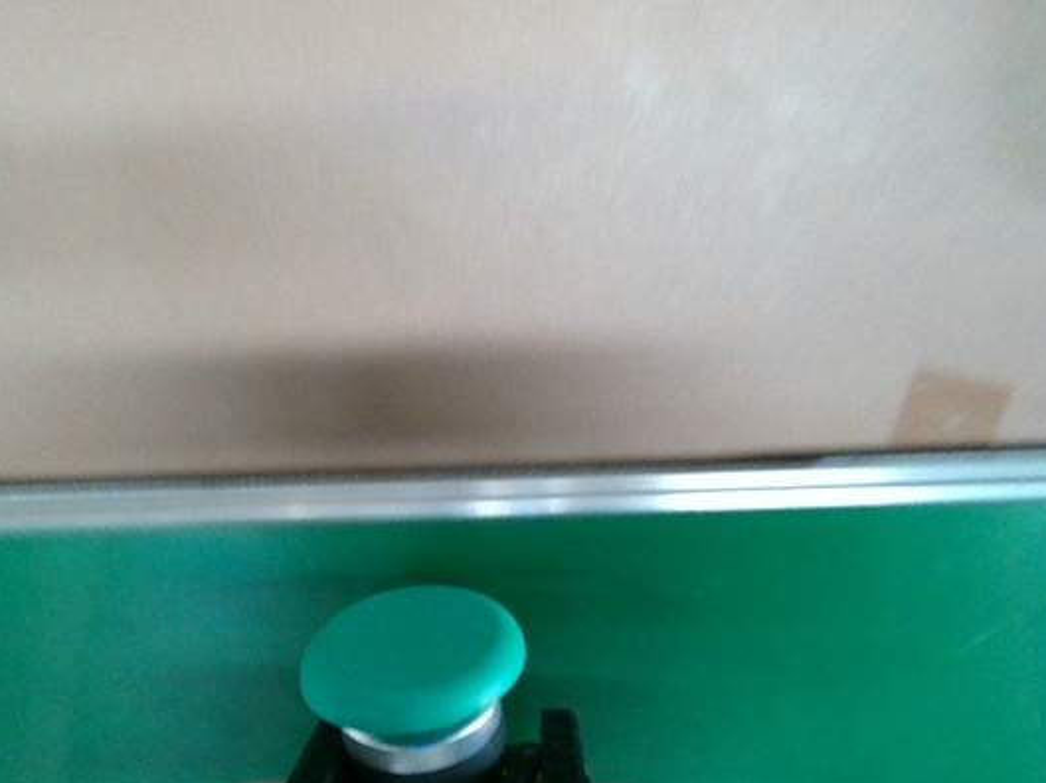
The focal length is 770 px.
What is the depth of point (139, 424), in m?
0.23
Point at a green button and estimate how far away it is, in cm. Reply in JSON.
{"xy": [410, 661], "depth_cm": 13.1}
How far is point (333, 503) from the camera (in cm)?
17.0
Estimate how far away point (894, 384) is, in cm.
21.9
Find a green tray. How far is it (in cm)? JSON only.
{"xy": [892, 683], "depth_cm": 17.3}
